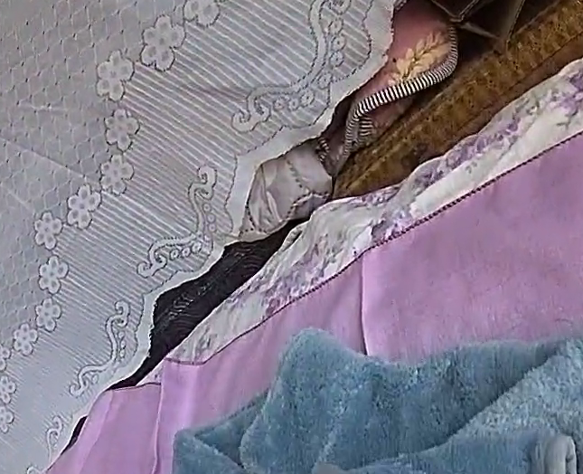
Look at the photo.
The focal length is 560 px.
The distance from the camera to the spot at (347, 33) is 16.6 inches.
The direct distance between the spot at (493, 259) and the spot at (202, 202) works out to 13.8 inches.
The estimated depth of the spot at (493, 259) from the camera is 9.9 inches.
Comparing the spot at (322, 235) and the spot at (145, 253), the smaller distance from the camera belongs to the spot at (322, 235).
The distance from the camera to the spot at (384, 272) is 12.6 inches.
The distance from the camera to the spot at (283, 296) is 16.3 inches.
